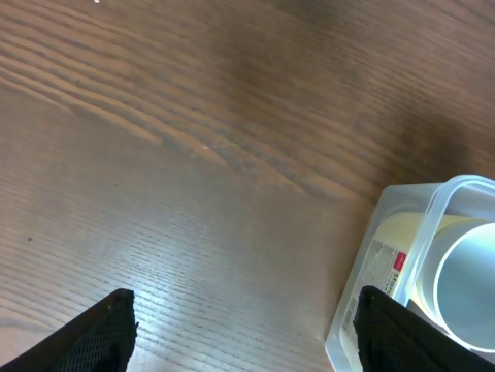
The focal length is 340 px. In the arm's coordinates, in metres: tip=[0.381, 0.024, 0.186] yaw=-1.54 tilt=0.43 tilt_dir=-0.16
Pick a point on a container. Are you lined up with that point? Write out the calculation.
Container: pixel (470, 196)
Spot straight below the gripper: (217, 218)
Gap right in the picture ≈ 0.160 m
Gap up in the picture ≈ 0.026 m
Picture right, in the arm's axes = (cos(yaw), sin(yaw)) = (cos(-1.54), sin(-1.54)) = (0.031, -1.000)
Picture up, in the arm's axes = (-sin(yaw), cos(yaw)) = (1.000, 0.031)
Move = gap right * picture right + gap up * picture up = 0.160 * (0.031, -1.000) + 0.026 * (1.000, 0.031) = (0.031, -0.159) m
Goal = tip + move = (0.381, 0.024) + (0.031, -0.159) = (0.412, -0.135) m
Length of the move = sqrt(0.031^2 + (-0.159)^2) = 0.162 m
Lined up (within 0.02 m)? 0.162 >= 0.02, so no
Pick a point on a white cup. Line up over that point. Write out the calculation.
White cup: pixel (489, 280)
Spot straight below the gripper: (217, 218)
Gap right in the picture ≈ 0.187 m
Gap up in the picture ≈ -0.033 m
Picture right, in the arm's axes = (cos(yaw), sin(yaw)) = (cos(-1.54), sin(-1.54)) = (0.031, -1.000)
Picture up, in the arm's axes = (-sin(yaw), cos(yaw)) = (1.000, 0.031)
Move = gap right * picture right + gap up * picture up = 0.187 * (0.031, -1.000) + (-0.033) * (1.000, 0.031) = (-0.027, -0.188) m
Goal = tip + move = (0.381, 0.024) + (-0.027, -0.188) = (0.354, -0.164) m
Length of the move = sqrt((-0.027)^2 + (-0.188)^2) = 0.190 m
Lined up to begin with (within 0.02 m)? 0.190 >= 0.02, so no
